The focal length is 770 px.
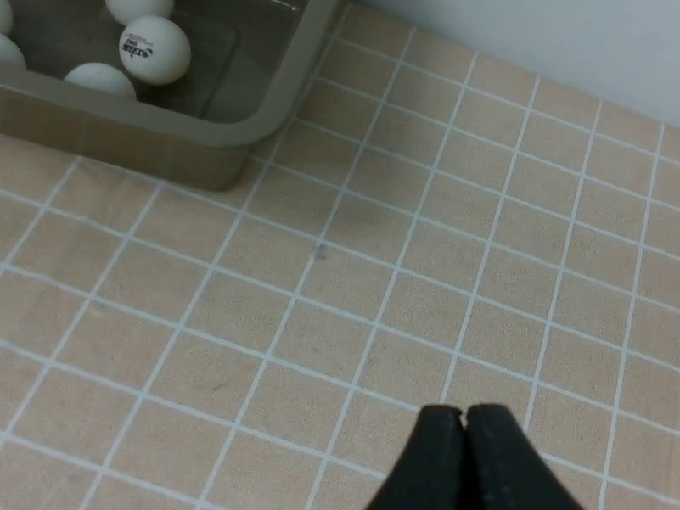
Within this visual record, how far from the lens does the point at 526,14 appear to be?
510mm

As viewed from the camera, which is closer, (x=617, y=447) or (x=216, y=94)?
(x=617, y=447)

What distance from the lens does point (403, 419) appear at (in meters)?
0.401

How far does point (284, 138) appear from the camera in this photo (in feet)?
1.592

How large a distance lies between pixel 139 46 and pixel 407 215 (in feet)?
0.588

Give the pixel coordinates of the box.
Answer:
[133,138]

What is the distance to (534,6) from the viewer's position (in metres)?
0.502

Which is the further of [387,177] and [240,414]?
[387,177]

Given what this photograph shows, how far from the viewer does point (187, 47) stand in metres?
0.472

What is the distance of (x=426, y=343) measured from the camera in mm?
425

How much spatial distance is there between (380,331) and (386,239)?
6.0cm

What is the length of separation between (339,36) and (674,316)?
29.0 centimetres

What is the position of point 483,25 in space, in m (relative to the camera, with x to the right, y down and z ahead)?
(0.100, -0.160, 0.532)

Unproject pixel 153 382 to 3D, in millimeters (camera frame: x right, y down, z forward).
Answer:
(-92, 63, 398)

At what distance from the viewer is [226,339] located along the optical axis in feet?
1.358

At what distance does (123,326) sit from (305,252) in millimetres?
103

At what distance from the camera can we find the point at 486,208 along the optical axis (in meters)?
0.477

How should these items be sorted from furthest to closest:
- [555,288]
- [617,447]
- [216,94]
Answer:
1. [216,94]
2. [555,288]
3. [617,447]
